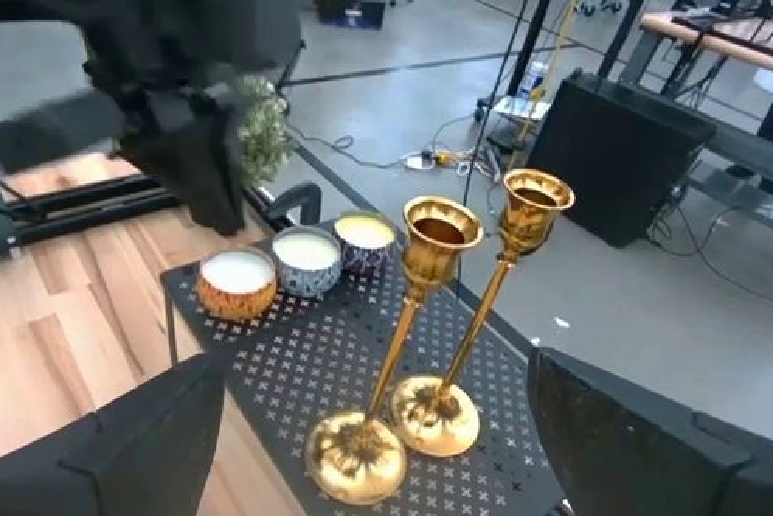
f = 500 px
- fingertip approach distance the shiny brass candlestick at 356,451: 16.5 cm
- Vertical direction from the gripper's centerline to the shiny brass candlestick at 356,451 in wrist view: down
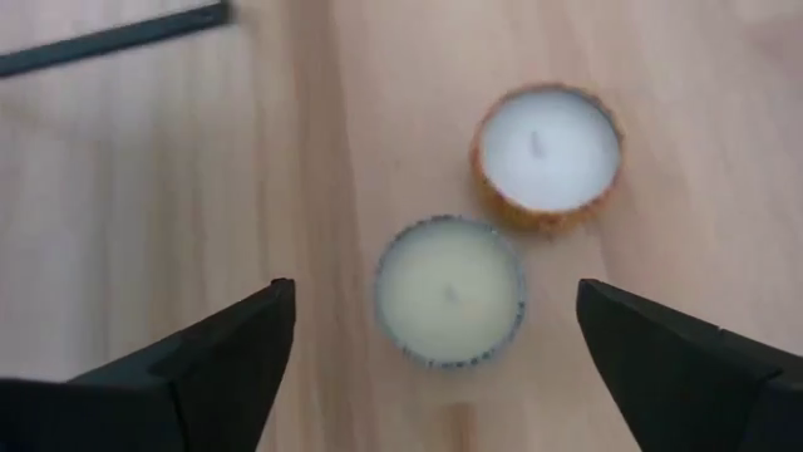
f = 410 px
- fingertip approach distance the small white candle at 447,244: 7.2 cm
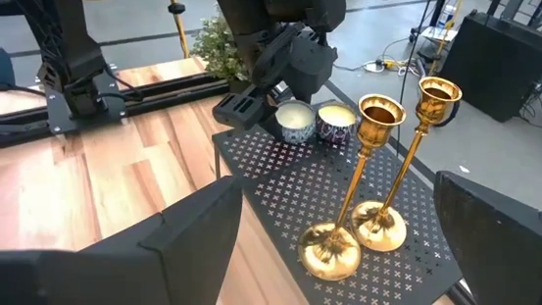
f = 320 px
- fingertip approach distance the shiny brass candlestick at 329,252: 16.4 cm
